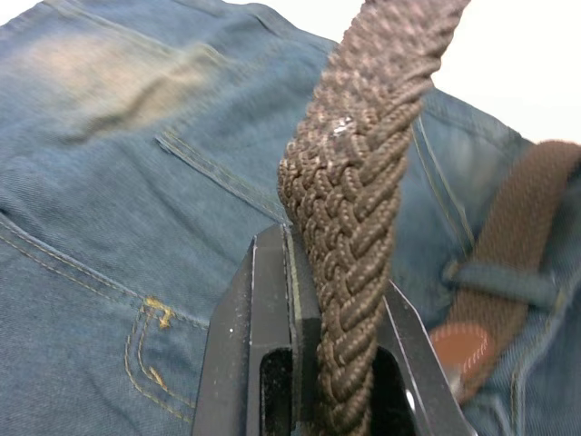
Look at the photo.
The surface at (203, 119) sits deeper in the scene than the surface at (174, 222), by 41 mm.
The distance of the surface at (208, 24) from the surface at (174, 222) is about 217 mm.
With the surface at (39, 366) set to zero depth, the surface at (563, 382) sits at -31 mm.
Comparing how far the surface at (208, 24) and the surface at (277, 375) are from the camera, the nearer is the surface at (277, 375).
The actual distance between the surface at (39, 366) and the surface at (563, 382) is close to 251 mm.
